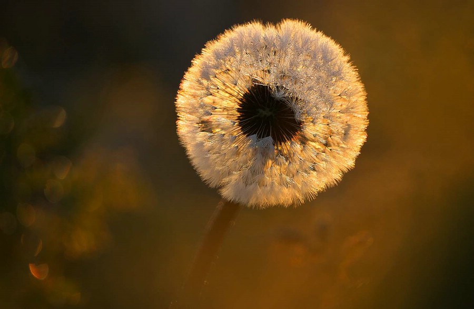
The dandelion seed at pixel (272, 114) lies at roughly 103 millimeters from the camera.
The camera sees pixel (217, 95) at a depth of 111 millimeters.
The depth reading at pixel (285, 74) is 105 millimeters.
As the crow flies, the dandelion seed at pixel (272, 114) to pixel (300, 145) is 11 millimeters.
